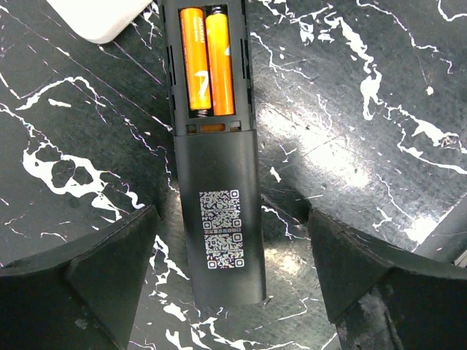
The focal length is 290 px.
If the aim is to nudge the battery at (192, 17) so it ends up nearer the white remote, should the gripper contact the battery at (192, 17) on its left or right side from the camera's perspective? right
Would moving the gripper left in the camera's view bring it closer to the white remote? yes
